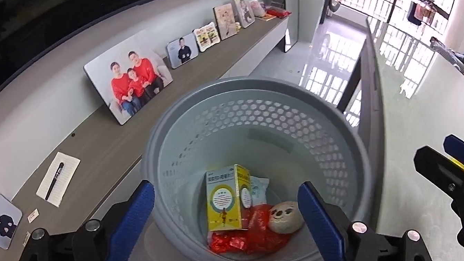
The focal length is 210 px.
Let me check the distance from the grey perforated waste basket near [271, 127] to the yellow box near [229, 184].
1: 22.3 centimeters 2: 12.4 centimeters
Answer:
2
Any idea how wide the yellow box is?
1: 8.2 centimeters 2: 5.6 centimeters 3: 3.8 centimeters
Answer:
1
